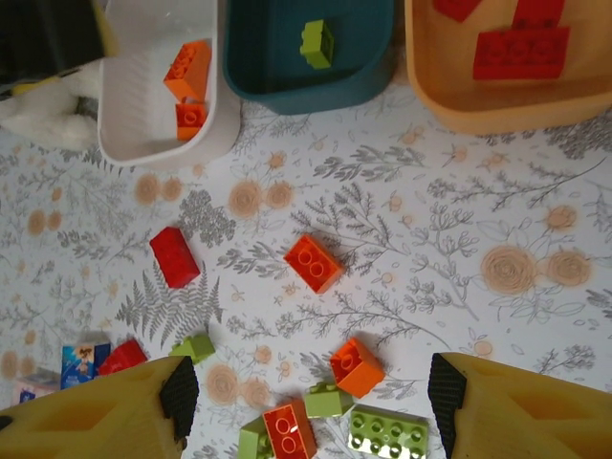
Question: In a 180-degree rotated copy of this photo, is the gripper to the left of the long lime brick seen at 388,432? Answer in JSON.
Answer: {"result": "no"}

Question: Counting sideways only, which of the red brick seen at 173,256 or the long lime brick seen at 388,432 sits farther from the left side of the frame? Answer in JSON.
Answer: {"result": "the long lime brick"}

